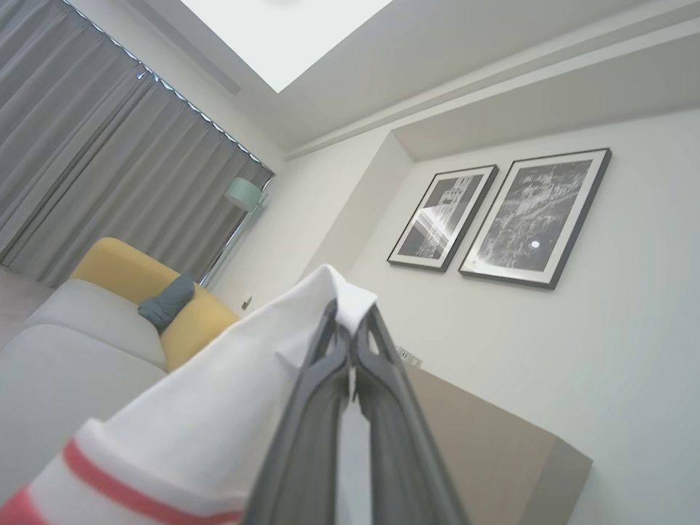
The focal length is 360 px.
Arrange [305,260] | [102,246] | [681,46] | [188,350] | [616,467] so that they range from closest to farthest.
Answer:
1. [616,467]
2. [681,46]
3. [188,350]
4. [305,260]
5. [102,246]

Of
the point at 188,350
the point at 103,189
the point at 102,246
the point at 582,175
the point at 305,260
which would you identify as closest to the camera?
the point at 582,175

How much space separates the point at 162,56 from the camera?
3.34 metres

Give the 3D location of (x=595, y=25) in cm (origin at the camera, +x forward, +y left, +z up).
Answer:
(142.7, -99.2, 96.3)

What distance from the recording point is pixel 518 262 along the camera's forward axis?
4.566 ft

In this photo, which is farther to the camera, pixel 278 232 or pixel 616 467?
pixel 278 232

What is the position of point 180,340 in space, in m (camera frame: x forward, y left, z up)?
(1.911, 0.924, -0.424)

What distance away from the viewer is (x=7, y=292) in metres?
2.33

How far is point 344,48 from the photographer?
7.609ft

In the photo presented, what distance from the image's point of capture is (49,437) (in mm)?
670

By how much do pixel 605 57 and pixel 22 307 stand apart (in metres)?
3.42

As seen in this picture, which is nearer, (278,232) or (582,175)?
(582,175)

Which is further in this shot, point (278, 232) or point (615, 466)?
point (278, 232)

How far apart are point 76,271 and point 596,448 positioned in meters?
3.01

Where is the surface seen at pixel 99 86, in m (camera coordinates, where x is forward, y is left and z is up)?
(3.134, 2.224, 1.568)

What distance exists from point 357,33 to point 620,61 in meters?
1.44

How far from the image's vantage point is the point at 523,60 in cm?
164.7

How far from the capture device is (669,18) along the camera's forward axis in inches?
46.04

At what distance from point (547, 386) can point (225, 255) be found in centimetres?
316.6

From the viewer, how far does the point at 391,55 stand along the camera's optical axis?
2.17 metres

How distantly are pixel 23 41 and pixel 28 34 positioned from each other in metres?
0.07

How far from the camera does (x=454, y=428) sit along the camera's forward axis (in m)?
0.92

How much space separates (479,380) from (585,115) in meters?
1.21
